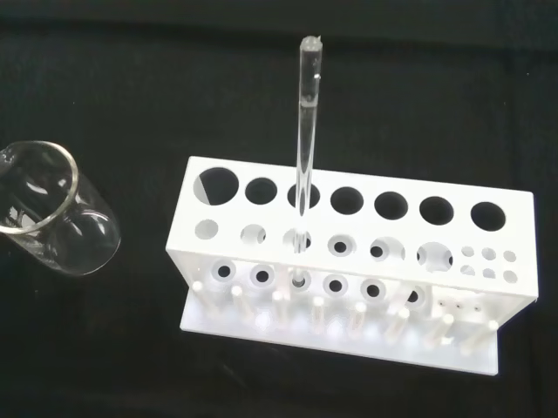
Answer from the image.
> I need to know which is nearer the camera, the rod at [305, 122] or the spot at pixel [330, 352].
the rod at [305, 122]
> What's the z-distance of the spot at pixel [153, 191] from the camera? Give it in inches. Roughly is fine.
18 inches
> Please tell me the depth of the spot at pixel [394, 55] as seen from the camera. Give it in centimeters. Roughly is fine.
51 centimeters
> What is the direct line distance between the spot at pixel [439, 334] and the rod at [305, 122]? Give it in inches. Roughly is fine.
8 inches
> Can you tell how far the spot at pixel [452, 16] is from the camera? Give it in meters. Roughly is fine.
0.53 meters
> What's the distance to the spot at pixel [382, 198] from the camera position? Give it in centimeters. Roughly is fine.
36 centimeters
